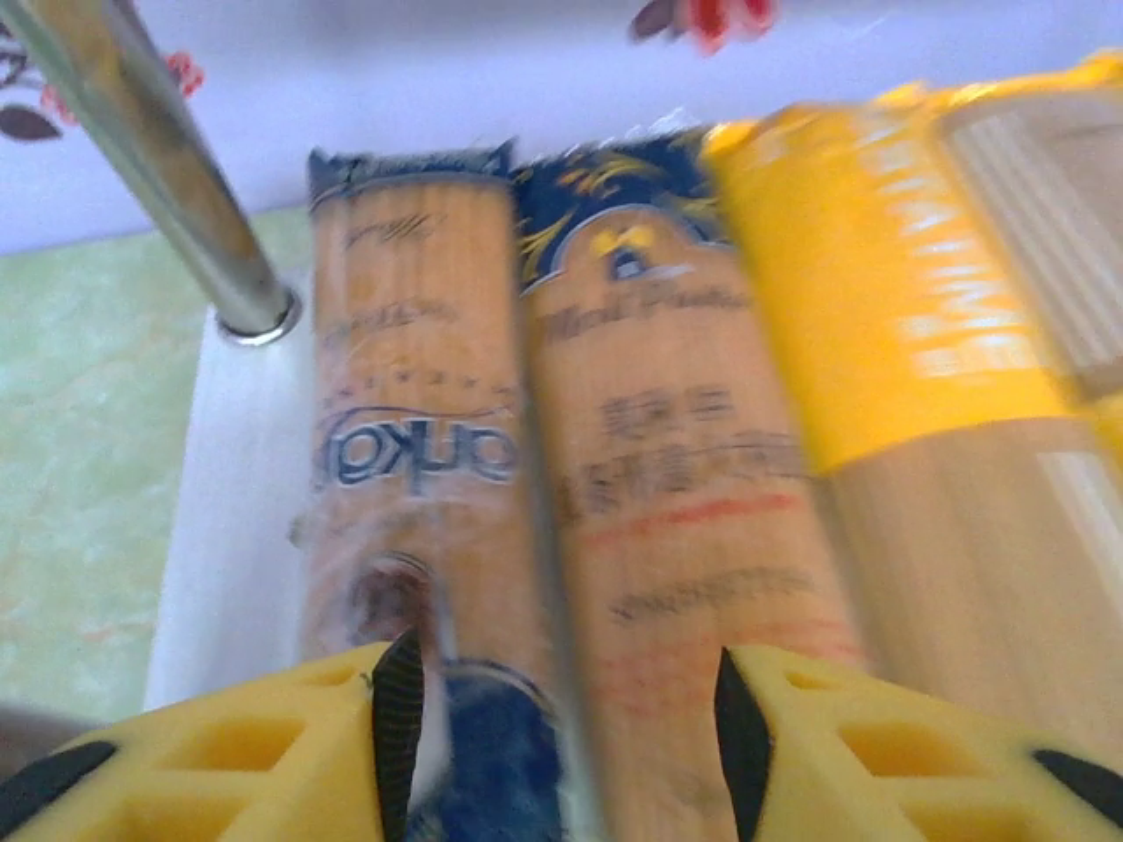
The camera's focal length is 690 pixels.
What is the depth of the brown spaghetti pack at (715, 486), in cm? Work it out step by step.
Physical size: about 6.5 cm
Edge pixels: (554, 514), (802, 471)
Apparent size = sqrt((802 - 554)^2 + (514 - 471)^2) = 252 px
Depth = focal length * physical size / apparent size = 690 * 6.5 / 252 = 17.8 cm
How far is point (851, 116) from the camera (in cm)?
24.6
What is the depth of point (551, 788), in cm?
15.0
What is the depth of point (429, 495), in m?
0.175
